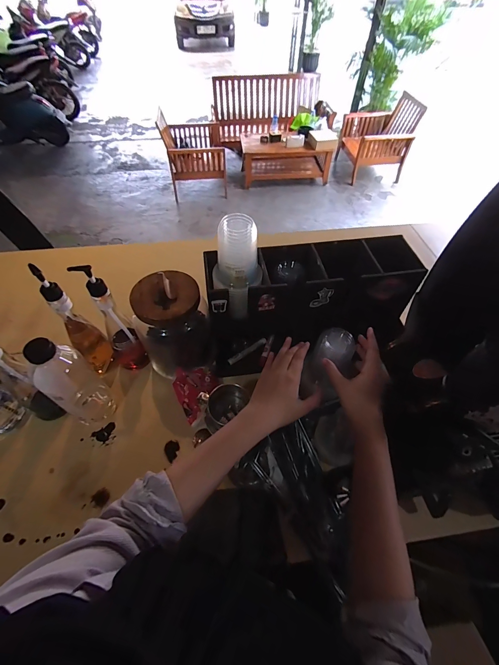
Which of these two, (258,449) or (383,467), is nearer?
(383,467)

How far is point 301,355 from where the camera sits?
0.496 metres

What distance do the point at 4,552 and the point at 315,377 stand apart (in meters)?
0.605

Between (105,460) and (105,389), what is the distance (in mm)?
148

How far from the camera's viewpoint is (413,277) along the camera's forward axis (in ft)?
1.874

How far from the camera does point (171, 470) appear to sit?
43.5 cm

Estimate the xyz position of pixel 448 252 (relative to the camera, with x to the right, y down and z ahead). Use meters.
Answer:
(0.345, -0.138, 0.522)

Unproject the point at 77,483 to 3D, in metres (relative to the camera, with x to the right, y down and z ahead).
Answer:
(-0.317, 0.277, 0.554)

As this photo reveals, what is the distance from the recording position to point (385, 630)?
0.323 meters

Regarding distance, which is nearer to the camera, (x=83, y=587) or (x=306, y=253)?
(x=83, y=587)

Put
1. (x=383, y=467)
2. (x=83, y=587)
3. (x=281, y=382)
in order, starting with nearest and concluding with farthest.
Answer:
1. (x=83, y=587)
2. (x=383, y=467)
3. (x=281, y=382)

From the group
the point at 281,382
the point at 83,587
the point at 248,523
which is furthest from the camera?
the point at 248,523

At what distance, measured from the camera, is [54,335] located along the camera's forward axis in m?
0.801

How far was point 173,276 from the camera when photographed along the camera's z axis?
1.876 ft

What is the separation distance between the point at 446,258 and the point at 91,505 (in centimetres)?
76.4

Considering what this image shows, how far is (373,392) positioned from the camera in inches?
17.36

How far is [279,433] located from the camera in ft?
1.910

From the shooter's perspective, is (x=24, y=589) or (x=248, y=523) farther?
(x=248, y=523)

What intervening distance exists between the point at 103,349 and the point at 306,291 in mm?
455

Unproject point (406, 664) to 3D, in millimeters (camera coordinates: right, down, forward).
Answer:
(147, 312, 283)

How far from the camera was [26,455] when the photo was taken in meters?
0.588

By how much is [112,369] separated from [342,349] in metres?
0.511

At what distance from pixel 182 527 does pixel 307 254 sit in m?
0.484
